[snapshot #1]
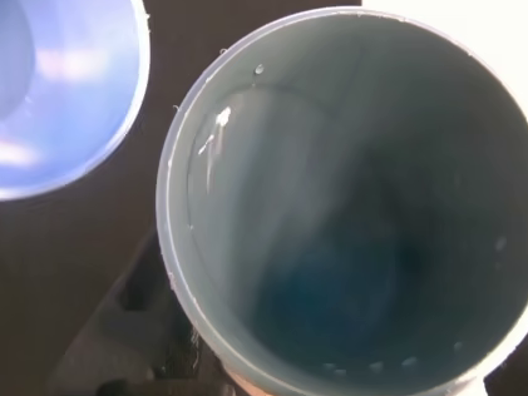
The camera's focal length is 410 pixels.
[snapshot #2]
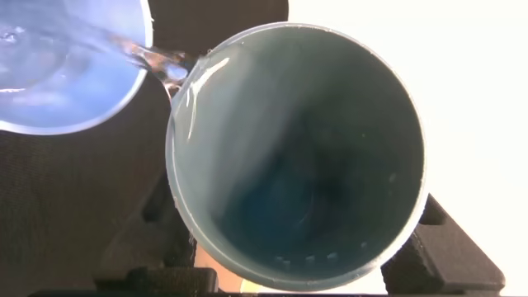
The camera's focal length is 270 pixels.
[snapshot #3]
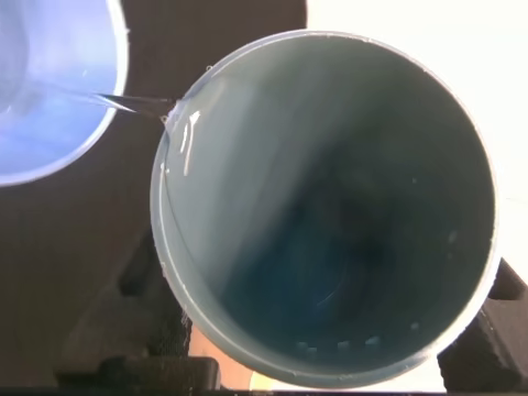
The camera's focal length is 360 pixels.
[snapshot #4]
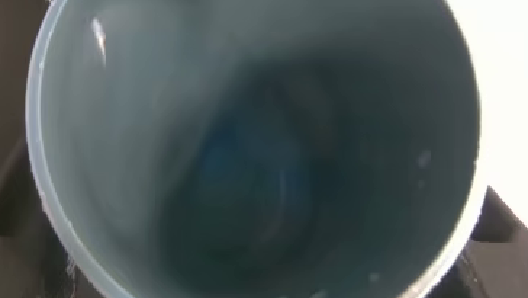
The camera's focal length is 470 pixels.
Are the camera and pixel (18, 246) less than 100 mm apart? yes
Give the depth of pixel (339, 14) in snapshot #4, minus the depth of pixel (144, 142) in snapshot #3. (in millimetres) -176
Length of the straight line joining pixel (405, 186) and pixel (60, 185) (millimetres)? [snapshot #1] 94
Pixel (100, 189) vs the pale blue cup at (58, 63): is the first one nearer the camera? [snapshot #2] no
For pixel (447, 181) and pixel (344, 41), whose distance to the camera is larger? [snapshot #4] pixel (344, 41)
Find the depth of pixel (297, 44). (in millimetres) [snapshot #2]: 82
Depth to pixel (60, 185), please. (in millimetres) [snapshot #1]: 116
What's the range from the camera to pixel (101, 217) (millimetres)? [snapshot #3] 255
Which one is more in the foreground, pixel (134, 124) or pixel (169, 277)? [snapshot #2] pixel (169, 277)
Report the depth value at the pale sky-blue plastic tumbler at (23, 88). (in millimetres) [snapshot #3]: 144
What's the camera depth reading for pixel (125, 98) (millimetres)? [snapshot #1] 129
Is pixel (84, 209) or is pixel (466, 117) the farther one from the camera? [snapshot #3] pixel (84, 209)
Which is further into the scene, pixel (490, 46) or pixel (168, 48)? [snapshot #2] pixel (490, 46)
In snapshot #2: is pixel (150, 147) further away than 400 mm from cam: no
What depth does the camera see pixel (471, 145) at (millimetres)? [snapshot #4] 76
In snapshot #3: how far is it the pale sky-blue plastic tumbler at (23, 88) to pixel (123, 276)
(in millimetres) 107
